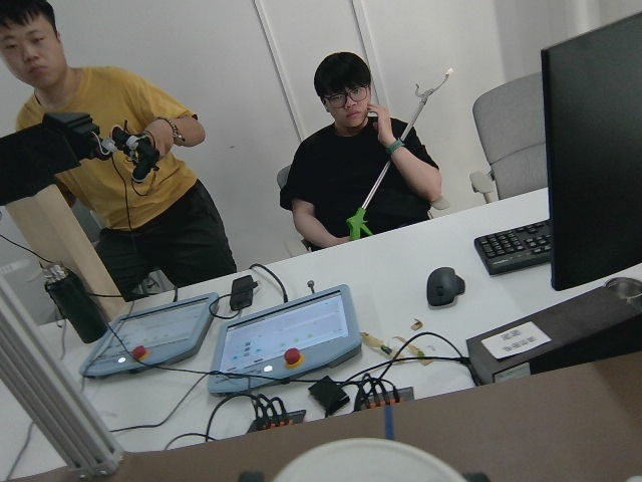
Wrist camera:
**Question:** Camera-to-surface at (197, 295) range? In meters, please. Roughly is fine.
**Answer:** 1.2 m

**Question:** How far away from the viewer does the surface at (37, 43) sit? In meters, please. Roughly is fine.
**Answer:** 1.3 m

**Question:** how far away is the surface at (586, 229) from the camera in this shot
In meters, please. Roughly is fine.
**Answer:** 0.6 m

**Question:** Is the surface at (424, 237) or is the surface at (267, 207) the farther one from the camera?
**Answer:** The surface at (267, 207)

